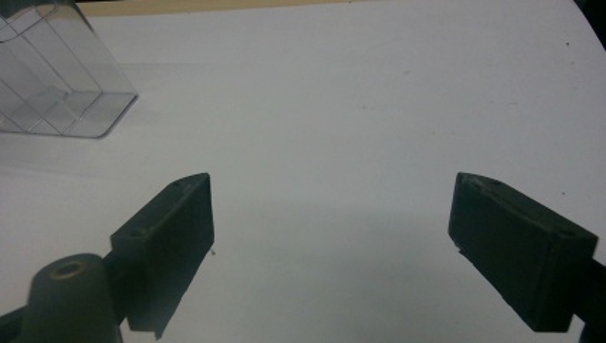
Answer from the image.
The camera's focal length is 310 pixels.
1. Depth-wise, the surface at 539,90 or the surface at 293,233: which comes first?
the surface at 293,233
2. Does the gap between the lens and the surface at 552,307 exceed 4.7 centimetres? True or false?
true
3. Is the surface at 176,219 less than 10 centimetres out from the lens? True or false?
true
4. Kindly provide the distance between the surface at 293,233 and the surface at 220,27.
27.4 centimetres
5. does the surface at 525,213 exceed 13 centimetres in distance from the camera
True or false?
false
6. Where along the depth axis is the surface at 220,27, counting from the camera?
34.6 centimetres
